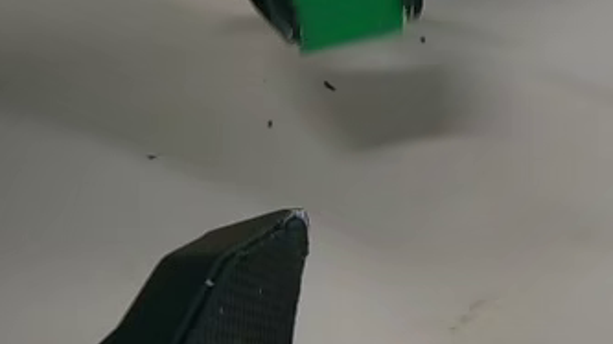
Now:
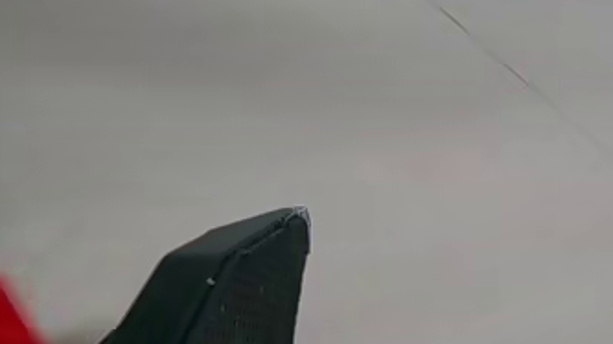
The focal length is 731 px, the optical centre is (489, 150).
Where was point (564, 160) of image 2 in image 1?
out of view
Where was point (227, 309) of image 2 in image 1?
on the gripper
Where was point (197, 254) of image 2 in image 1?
on the gripper
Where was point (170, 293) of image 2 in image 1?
on the gripper
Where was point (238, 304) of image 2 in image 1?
on the gripper
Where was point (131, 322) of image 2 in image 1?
on the gripper
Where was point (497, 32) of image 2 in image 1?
out of view
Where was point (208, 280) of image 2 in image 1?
on the gripper
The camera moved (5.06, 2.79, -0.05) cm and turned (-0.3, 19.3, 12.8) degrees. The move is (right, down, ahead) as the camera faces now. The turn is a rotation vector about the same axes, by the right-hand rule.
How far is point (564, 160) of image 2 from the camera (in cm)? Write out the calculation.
Same point in image 1: out of view, so can't triangulate
Depth by eye ≈ 27.5 cm
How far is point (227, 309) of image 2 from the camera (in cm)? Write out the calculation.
Same point in image 1: it moves with the camera, so can't triangulate
Depth by eye ≈ 7.2 cm
